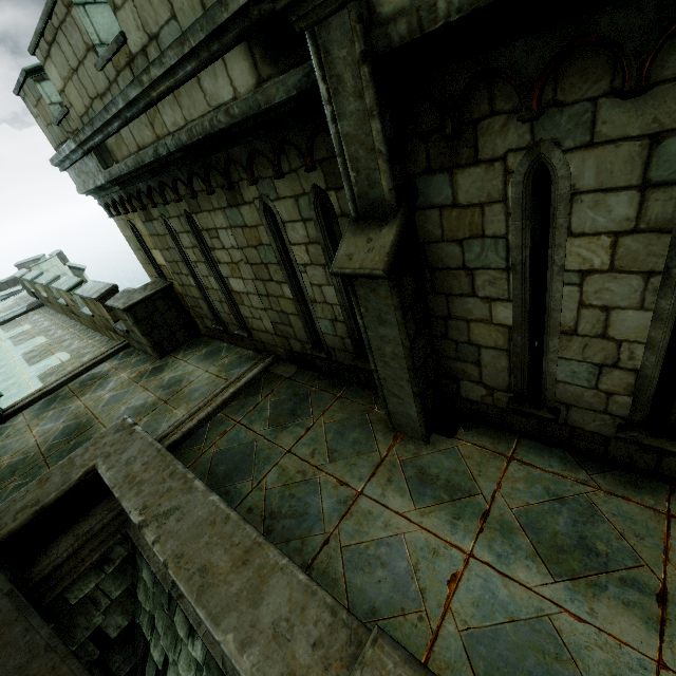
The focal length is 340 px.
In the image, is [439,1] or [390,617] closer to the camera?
[439,1]

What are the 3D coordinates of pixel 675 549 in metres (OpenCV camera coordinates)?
(2.78, 1.75, 2.79)

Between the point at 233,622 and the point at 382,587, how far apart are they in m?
1.33

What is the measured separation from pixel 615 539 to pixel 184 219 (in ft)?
23.5

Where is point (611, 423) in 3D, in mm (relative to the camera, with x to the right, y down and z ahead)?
(2599, 809, 3217)

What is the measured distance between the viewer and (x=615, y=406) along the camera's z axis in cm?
309

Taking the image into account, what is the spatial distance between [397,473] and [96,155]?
752 centimetres

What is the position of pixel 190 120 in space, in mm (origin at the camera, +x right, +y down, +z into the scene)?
(-1795, -2644, 4117)

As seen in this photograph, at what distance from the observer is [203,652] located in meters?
3.45

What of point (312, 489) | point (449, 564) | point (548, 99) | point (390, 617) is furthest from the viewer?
point (312, 489)

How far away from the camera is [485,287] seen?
322 centimetres

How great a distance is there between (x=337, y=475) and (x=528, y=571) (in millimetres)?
2153

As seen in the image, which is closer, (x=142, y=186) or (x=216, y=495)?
(x=216, y=495)

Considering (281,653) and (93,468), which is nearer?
(281,653)

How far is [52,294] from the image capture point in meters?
14.2

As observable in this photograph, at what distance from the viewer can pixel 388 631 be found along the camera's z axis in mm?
2867

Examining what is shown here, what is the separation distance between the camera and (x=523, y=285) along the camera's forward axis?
3000 mm

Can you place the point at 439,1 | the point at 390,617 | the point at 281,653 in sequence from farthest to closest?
1. the point at 390,617
2. the point at 281,653
3. the point at 439,1

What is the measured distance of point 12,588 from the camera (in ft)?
12.5

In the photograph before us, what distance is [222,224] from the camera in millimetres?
5395

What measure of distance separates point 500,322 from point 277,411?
12.3ft

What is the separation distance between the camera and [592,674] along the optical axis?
2363 mm

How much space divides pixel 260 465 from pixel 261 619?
2.26 metres
